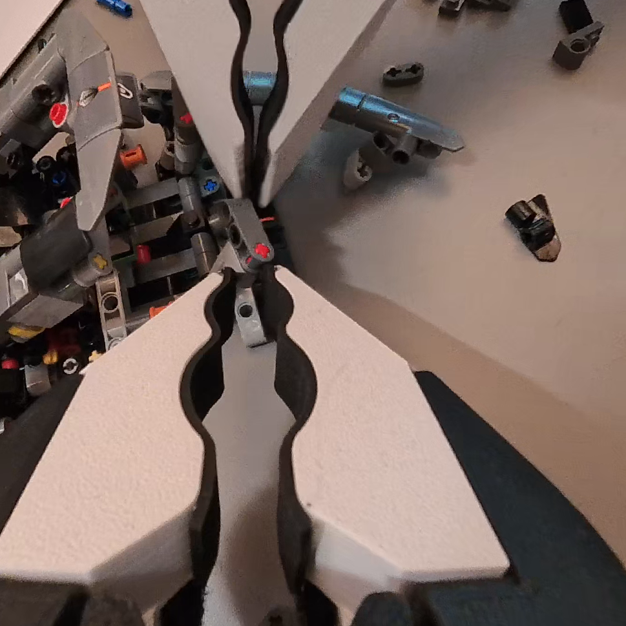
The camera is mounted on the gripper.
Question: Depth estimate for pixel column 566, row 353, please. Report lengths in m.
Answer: 0.175 meters from the camera.

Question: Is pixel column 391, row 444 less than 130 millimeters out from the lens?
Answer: yes

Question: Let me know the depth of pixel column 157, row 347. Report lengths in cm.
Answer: Looks like 9.8 centimeters.

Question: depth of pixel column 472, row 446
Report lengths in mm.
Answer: Approximately 83 millimeters.

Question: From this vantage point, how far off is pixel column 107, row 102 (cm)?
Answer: 11.6 centimeters.

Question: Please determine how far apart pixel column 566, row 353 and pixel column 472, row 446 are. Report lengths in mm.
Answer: 107 millimeters or so.

